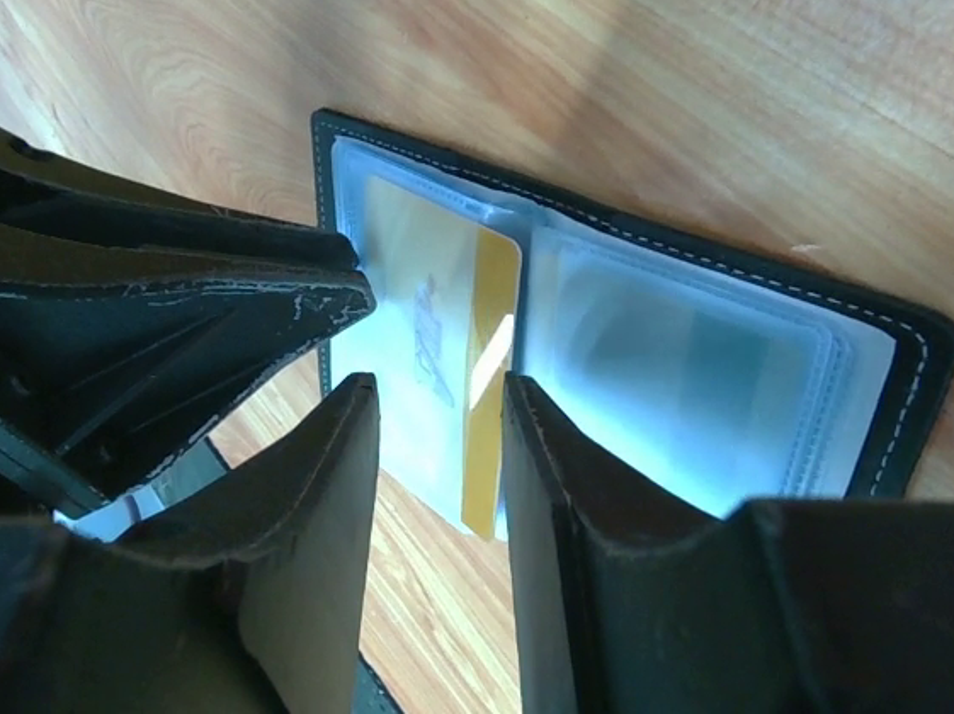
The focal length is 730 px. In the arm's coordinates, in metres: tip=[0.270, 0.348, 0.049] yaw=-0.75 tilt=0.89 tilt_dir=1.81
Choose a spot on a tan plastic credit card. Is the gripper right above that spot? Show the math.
Tan plastic credit card: pixel (442, 262)
Going straight down, the gripper lands at: (494, 348)
Offset right in the picture ≈ -0.017 m
Offset up in the picture ≈ 0.015 m
Picture right, in the arm's axes = (cos(yaw), sin(yaw)) = (cos(-0.75), sin(-0.75)) = (0.732, -0.682)
Picture up, in the arm's axes = (-sin(yaw), cos(yaw)) = (0.682, 0.732)
Move = offset right * picture right + offset up * picture up = -0.017 * (0.732, -0.682) + 0.015 * (0.682, 0.732) = (-0.002, 0.023) m
New position = tip + move = (0.270, 0.348) + (-0.002, 0.023) = (0.268, 0.371) m
Length of the move = sqrt((-0.002)^2 + 0.023^2) = 0.023 m
Lined up (within 0.02 m)? 0.023 >= 0.02, so no
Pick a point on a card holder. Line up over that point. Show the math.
Card holder: pixel (703, 347)
Going straight down, the gripper lands at: (494, 348)
Offset right in the picture ≈ 0.047 m
Offset up in the picture ≈ 0.017 m
Picture right, in the arm's axes = (cos(yaw), sin(yaw)) = (cos(-0.75), sin(-0.75)) = (0.732, -0.682)
Picture up, in the arm's axes = (-sin(yaw), cos(yaw)) = (0.682, 0.732)
Move = offset right * picture right + offset up * picture up = 0.047 * (0.732, -0.682) + 0.017 * (0.682, 0.732) = (0.046, -0.020) m
New position = tip + move = (0.270, 0.348) + (0.046, -0.020) = (0.316, 0.328) m
Length of the move = sqrt(0.046^2 + (-0.020)^2) = 0.050 m
Lined up before moving (within 0.02 m)? 0.050 >= 0.02, so no
